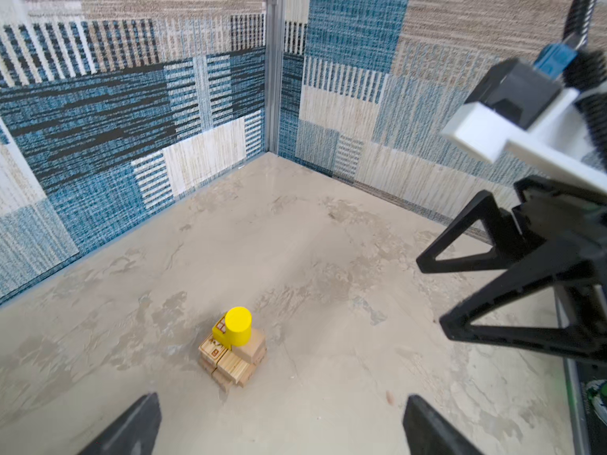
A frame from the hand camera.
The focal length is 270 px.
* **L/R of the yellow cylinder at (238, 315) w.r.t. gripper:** Left
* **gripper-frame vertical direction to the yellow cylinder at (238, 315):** Down
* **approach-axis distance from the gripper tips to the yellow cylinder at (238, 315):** 0.169 m
